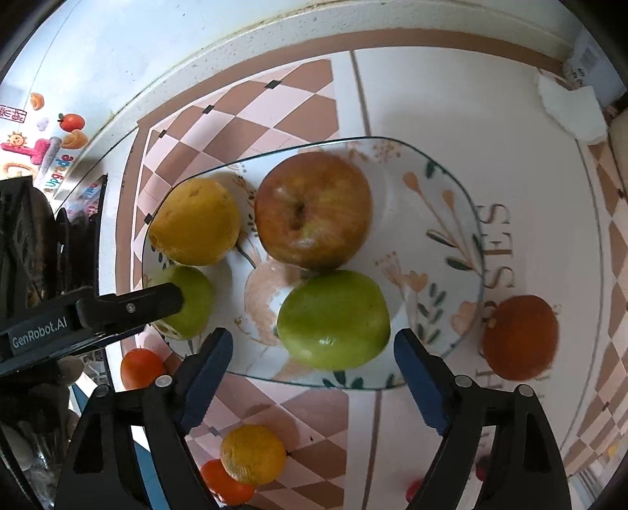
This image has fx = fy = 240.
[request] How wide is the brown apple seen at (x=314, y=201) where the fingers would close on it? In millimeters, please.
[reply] 61
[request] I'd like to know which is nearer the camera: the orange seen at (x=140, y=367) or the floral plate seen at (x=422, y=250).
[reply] floral plate
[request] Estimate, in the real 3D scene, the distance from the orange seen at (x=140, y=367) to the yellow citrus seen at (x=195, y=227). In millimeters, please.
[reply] 179
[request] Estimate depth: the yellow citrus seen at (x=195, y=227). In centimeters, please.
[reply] 13.6
